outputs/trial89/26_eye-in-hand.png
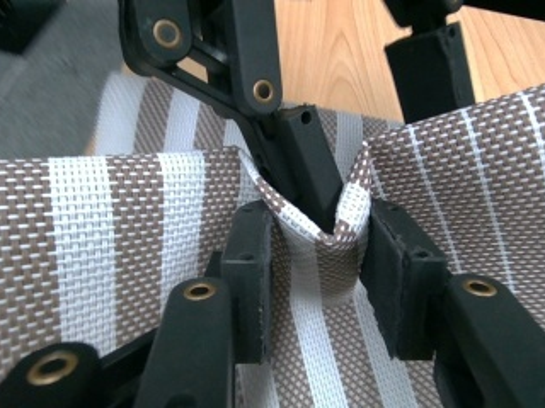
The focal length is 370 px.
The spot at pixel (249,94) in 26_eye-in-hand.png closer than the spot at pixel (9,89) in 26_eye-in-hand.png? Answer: Yes.
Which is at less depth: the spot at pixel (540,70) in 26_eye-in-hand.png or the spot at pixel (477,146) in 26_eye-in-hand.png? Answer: The spot at pixel (477,146) in 26_eye-in-hand.png.
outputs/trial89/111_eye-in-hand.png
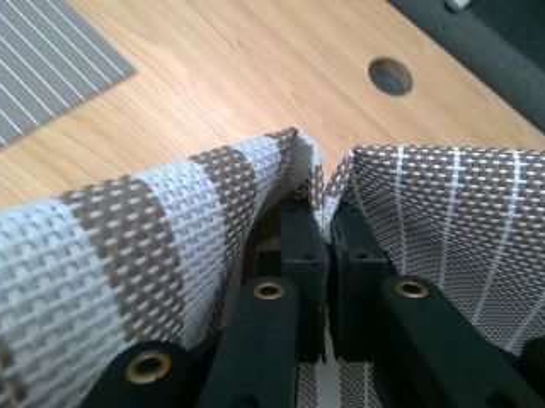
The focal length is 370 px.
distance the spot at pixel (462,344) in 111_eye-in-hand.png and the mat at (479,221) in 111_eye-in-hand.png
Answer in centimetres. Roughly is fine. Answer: 5 cm.
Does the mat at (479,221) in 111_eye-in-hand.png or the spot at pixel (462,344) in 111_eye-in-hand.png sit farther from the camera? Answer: The mat at (479,221) in 111_eye-in-hand.png.
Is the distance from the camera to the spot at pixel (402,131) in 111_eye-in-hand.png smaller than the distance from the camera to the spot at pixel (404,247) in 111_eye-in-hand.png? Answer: No.
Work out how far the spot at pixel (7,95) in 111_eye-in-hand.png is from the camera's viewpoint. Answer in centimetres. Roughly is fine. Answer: 29 cm.
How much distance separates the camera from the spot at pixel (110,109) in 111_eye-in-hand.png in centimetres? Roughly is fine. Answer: 30 cm.
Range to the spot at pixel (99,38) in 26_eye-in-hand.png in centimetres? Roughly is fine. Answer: 109 cm.
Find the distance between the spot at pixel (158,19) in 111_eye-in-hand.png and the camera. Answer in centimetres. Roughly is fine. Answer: 34 cm.
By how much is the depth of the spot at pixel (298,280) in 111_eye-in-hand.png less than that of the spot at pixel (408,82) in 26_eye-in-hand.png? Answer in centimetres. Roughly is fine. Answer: 5 cm.
